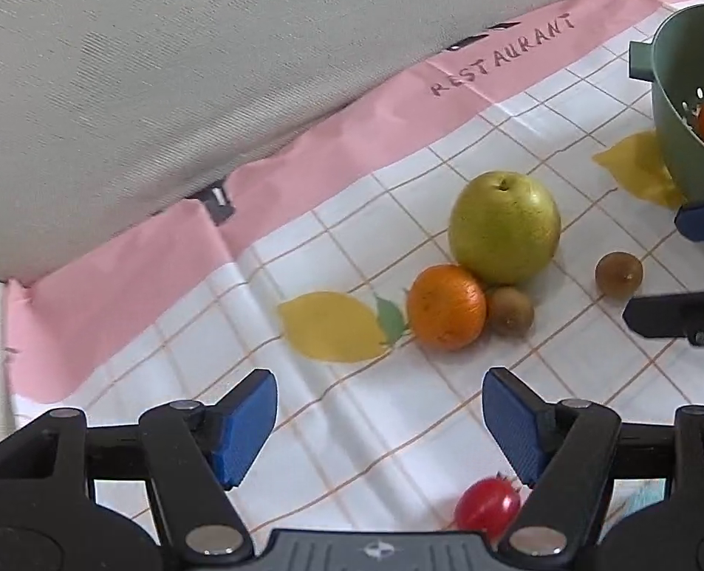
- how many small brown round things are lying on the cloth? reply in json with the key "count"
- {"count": 2}
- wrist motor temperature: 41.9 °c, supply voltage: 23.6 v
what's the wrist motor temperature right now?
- 41.9 °c
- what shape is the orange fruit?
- round, like a ball
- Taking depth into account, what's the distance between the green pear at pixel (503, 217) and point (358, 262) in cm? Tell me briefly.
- roughly 11 centimeters
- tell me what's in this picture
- a black gripper with blue pads is over a checked tablecloth with lemon prints, with some fruit, small brown balls and part of a green colander on it.
